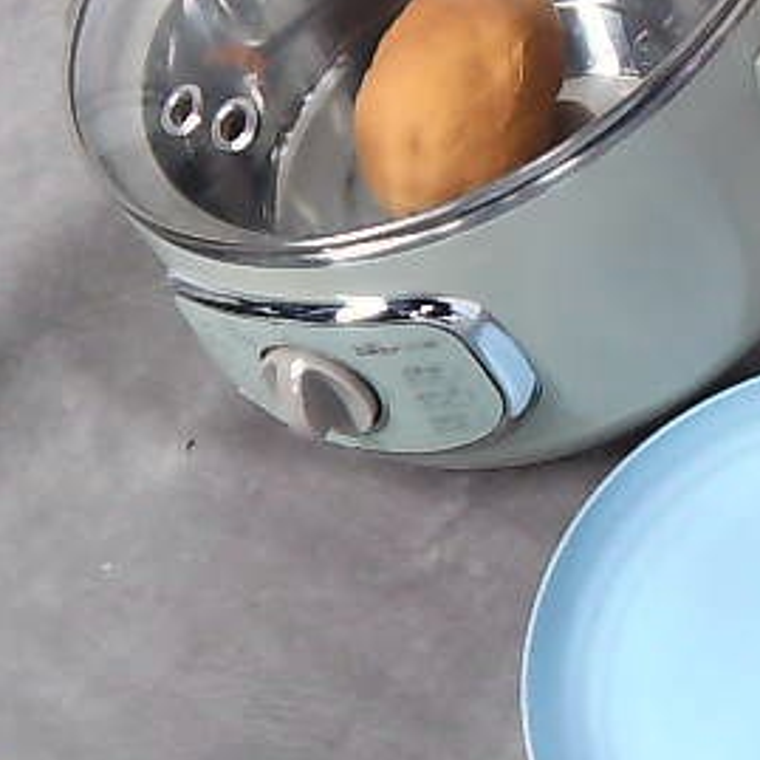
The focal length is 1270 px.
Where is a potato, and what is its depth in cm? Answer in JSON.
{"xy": [464, 74], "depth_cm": 40.2}
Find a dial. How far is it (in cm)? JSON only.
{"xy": [320, 394], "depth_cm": 38.3}
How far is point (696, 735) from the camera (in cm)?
38.1
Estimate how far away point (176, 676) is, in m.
0.47
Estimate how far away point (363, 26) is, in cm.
48.7
